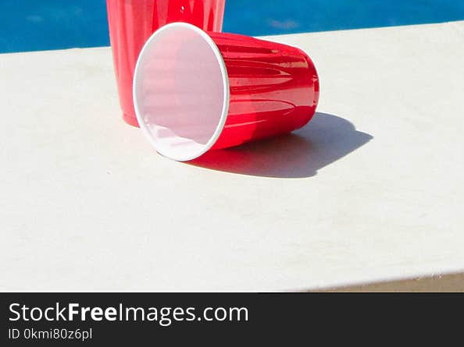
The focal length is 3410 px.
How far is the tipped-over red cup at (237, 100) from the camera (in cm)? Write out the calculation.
Opposite edges: (132, 92), (319, 92)
Actual span ≈ 13.1 cm
Apparent span = 319 - 132 = 187 px
Distance from the camera = focal length · actual span / apparent span = 3410 · 13.1 / 187 = 238.9 cm
